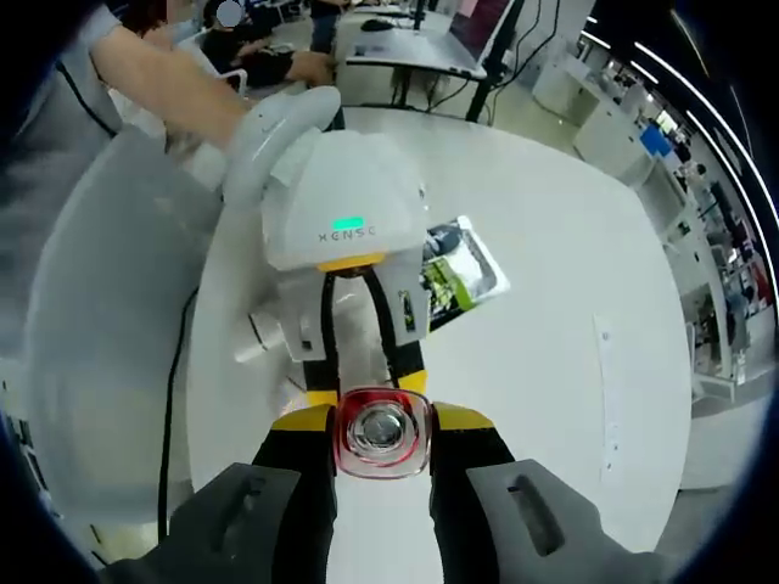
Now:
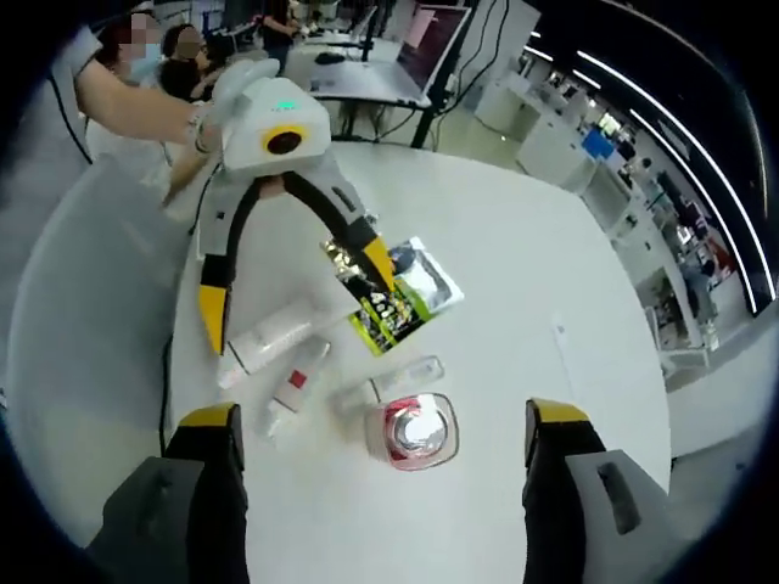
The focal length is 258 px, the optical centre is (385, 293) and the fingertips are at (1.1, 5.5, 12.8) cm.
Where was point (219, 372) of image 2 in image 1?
[238, 346]
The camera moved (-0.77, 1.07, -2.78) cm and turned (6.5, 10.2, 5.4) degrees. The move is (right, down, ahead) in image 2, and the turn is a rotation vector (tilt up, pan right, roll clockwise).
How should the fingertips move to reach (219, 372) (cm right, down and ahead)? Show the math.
In image 1: (238, 346)
Lens distortion: too large to triangulate
Depth by eye ≈ 21.4 cm
Right of the camera ≈ -16.8 cm
Down from the camera ≈ 8.1 cm
Offset = (right, down, depth) - fingertips = (-16.8, 8.1, 21.4) - (1.1, 5.5, 12.8) = (-17.9, 2.6, 8.6) cm
Between the fingers? no
